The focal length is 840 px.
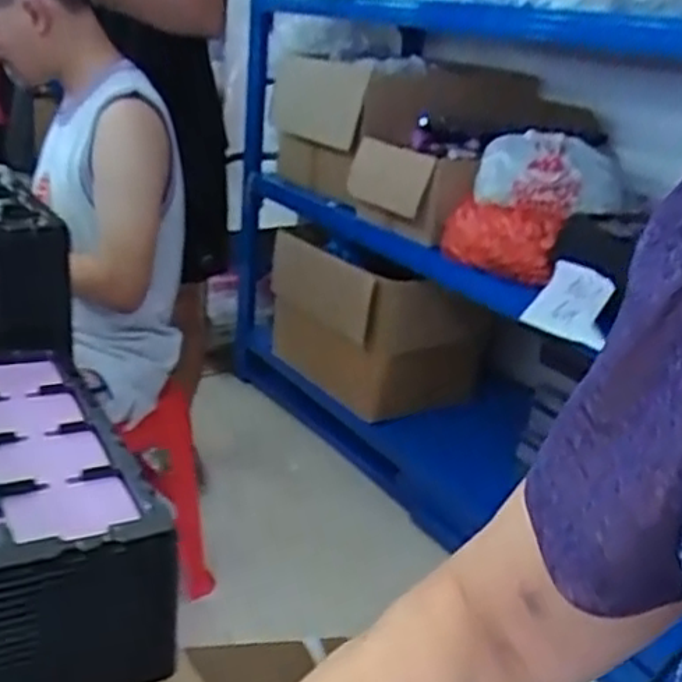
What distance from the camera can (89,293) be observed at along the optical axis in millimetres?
1525

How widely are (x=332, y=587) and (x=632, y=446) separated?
1667 mm

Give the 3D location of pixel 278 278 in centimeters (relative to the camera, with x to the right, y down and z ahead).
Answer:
(-17.2, -17.1, 230.8)

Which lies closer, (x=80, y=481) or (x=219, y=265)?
(x=80, y=481)

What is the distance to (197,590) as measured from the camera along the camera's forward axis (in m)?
1.782

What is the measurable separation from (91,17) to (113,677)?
115.3cm

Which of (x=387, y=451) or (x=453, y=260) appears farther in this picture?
(x=387, y=451)

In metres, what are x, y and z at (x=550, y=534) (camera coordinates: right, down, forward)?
(0.086, 0.080, 0.350)

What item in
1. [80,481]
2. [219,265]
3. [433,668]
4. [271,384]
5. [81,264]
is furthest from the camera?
[271,384]

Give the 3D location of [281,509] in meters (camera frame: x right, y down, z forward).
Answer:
(-0.140, 0.395, 1.957)

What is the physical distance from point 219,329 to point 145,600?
2153mm

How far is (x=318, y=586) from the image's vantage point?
187.9 cm

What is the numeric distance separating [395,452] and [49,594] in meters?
1.547

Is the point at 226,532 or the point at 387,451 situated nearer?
the point at 226,532

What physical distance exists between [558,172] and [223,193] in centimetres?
112.3

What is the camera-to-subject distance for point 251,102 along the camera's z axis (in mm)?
2250

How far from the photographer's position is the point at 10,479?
0.641m

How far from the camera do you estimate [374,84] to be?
1978 mm

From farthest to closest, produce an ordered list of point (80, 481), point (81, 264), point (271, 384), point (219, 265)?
point (271, 384) → point (219, 265) → point (81, 264) → point (80, 481)

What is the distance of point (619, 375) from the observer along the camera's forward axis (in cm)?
31.0

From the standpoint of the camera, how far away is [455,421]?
2.018 meters

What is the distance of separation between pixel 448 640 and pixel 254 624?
1.510 m

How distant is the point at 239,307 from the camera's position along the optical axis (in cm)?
267.3
